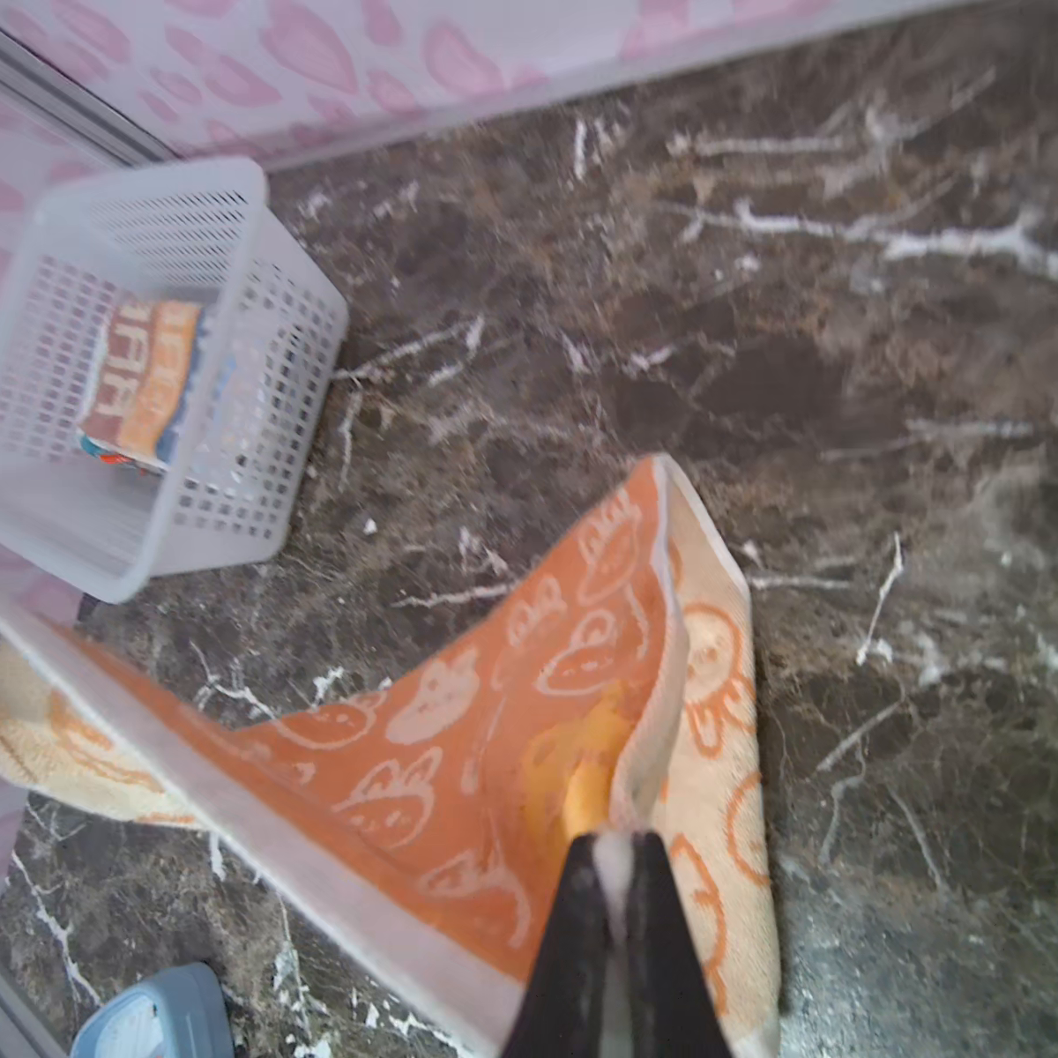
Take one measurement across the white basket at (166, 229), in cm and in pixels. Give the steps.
Real size ≈ 26.5 cm
Opposite edges: (87, 592), (214, 160)
Size in the image = sqrt((214 - 87)^2 + (592 - 160)^2) = 450 px
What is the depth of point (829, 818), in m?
0.254
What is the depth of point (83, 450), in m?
0.549
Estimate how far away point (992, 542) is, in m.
0.245
